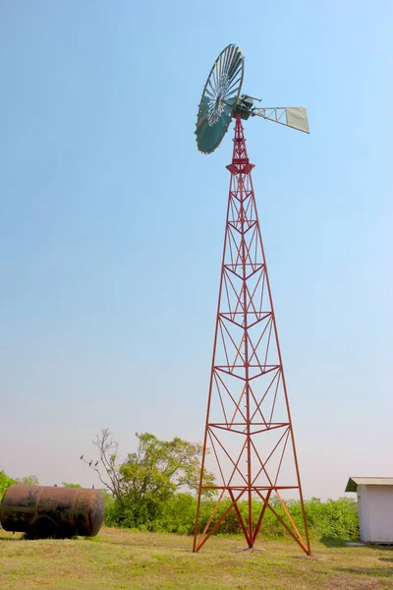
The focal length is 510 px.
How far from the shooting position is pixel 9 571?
11039 mm

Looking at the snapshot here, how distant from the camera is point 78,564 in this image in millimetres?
12172

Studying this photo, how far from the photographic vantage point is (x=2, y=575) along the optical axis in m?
10.7

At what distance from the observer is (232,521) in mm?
24047

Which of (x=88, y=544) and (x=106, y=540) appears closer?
(x=88, y=544)

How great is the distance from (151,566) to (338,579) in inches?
175

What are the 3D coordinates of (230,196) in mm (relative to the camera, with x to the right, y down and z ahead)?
(1262, -3677, 18891)

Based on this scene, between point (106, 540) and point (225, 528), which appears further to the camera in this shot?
point (225, 528)

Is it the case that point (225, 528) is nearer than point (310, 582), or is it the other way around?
point (310, 582)

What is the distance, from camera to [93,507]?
16.4m

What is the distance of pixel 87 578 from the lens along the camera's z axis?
10.9 metres

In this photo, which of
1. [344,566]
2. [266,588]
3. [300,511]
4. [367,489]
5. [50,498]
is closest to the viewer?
[266,588]

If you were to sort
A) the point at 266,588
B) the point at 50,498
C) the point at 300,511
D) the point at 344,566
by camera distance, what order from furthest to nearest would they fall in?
1. the point at 300,511
2. the point at 50,498
3. the point at 344,566
4. the point at 266,588

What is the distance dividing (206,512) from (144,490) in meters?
3.58

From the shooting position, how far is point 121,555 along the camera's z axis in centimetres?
1362

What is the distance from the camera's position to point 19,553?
1323cm

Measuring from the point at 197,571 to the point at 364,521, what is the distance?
37.8 feet

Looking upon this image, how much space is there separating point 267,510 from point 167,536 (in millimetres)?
5187

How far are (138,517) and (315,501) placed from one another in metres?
9.17

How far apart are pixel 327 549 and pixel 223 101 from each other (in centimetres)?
1706

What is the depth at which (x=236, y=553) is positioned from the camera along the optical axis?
15.7m

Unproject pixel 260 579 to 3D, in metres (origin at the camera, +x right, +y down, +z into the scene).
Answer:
(1.44, 6.36, 11.34)

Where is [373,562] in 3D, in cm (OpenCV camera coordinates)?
(513, 775, 1468)
